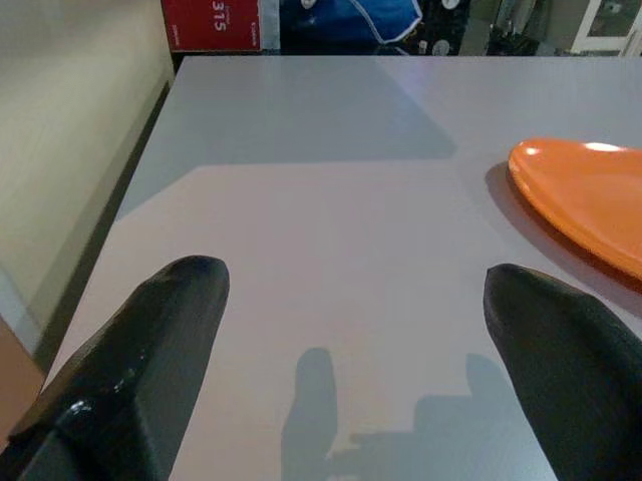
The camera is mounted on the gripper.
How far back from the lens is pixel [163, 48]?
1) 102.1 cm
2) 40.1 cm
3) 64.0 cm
3
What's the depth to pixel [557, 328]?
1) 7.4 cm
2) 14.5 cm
1
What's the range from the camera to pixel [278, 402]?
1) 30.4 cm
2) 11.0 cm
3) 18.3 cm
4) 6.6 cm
3
